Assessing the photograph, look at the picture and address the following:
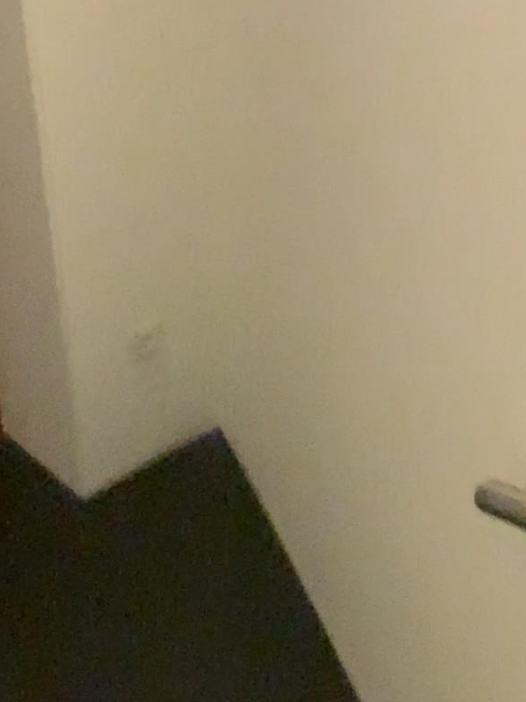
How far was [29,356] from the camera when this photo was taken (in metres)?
3.07

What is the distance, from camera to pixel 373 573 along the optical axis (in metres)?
2.48

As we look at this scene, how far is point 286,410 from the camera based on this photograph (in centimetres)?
277

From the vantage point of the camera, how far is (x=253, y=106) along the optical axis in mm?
2605

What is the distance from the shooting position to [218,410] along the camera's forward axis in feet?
10.9

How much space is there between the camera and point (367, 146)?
2074 millimetres

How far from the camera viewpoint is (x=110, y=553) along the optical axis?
9.92 ft

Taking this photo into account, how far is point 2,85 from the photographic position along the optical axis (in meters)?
2.65

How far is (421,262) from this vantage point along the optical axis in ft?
6.44
